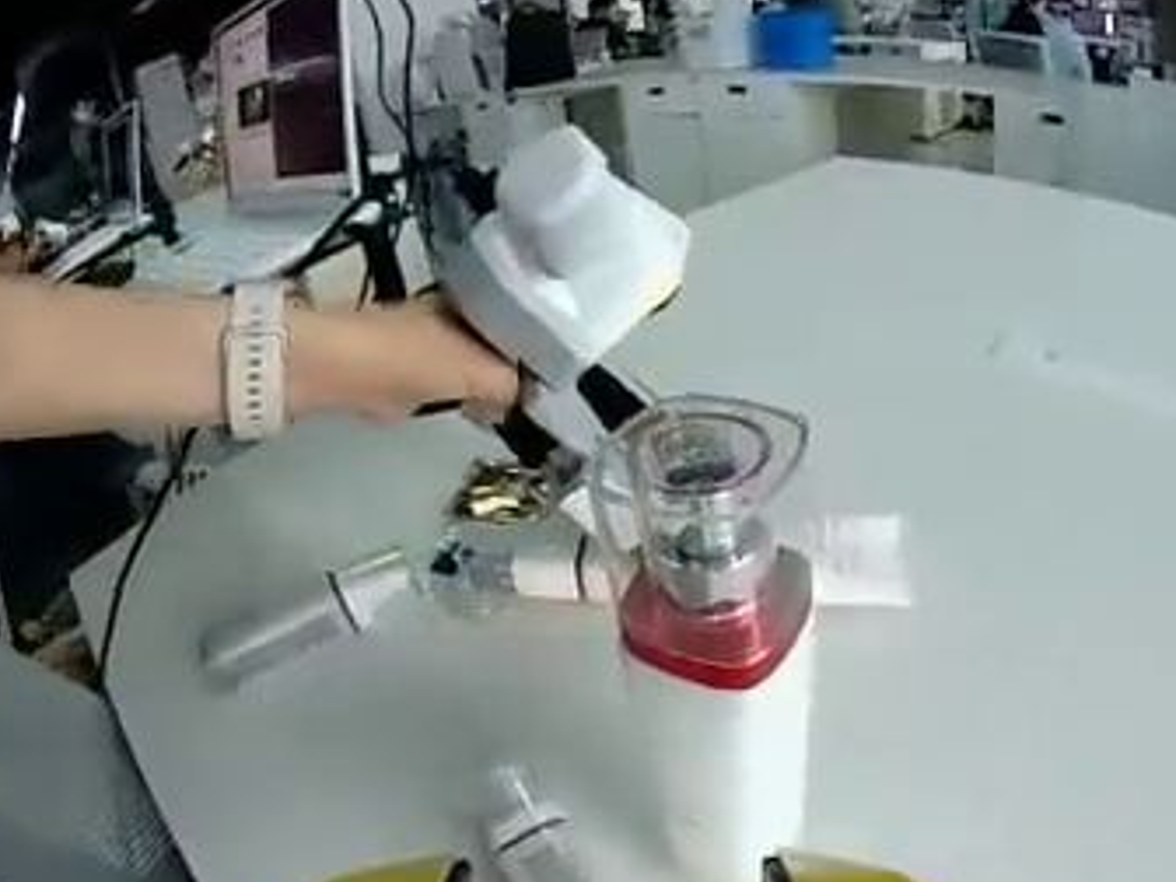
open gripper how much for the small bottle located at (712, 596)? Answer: Probably around 43 mm.
